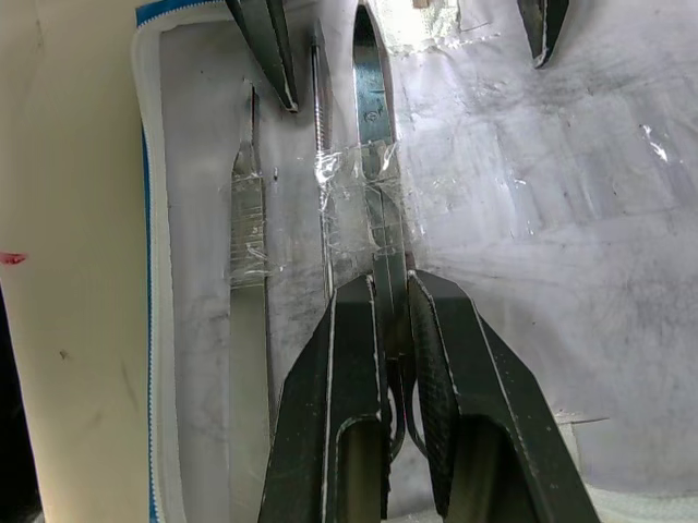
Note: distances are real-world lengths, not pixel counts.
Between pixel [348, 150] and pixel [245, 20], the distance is 46 mm.
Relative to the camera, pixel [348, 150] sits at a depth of 128 mm.
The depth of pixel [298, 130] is 130 mm.
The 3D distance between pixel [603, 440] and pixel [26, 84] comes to 212 mm.
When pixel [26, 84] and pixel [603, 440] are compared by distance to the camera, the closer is pixel [603, 440].
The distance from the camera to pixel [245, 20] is 118 mm.
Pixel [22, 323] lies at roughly 134 mm from the camera.
